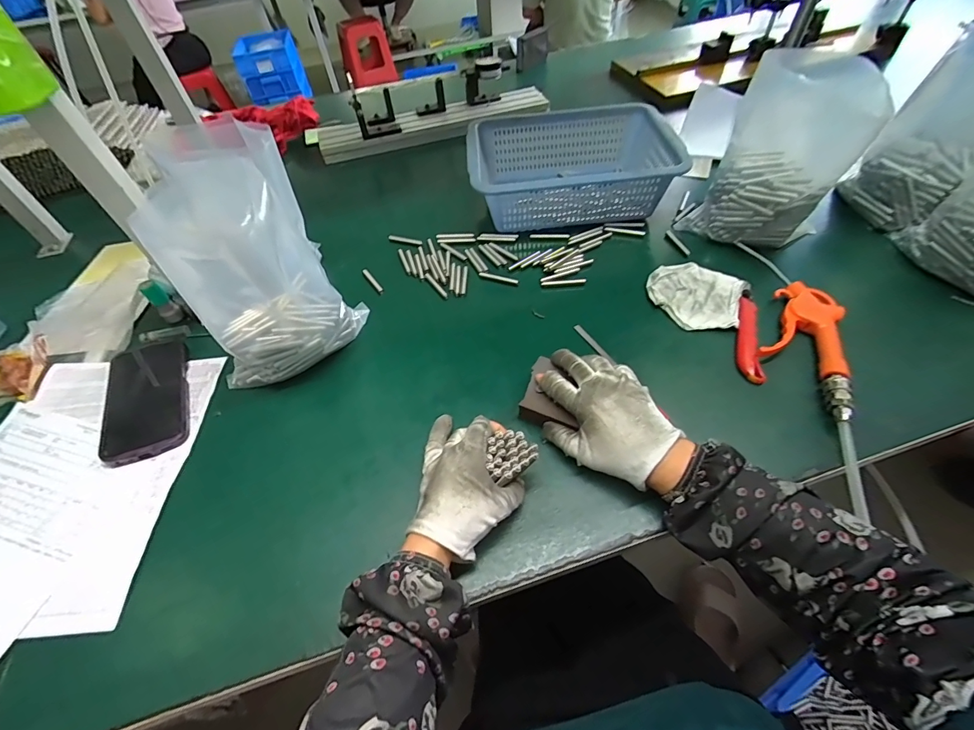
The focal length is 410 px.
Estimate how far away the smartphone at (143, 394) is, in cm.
47.2
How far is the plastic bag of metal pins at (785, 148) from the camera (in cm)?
51.0
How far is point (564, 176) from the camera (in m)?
0.604
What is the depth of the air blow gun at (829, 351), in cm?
44.5
